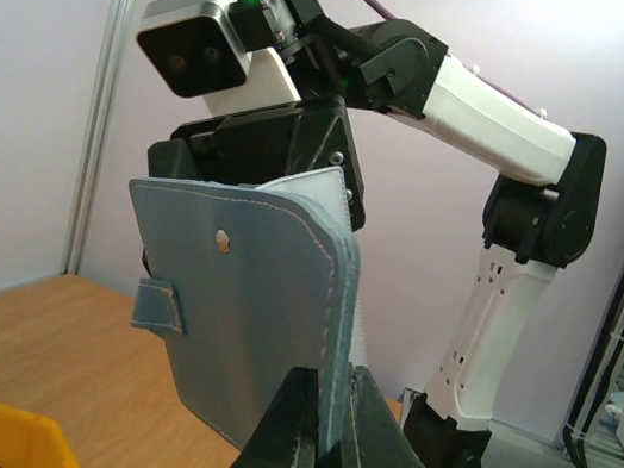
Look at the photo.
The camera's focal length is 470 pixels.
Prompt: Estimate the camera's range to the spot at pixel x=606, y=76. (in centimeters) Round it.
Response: Roughly 70 centimeters from the viewpoint.

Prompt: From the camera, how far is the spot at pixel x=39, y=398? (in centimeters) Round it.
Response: Somewhere near 58 centimeters.

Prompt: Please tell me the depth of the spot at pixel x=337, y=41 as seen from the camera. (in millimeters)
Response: 302 millimeters, roughly.

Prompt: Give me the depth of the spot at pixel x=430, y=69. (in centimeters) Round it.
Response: Depth: 33 centimeters.

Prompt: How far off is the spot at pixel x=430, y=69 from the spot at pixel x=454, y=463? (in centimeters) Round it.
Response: Looks like 39 centimeters.

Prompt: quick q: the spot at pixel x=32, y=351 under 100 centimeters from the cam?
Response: yes

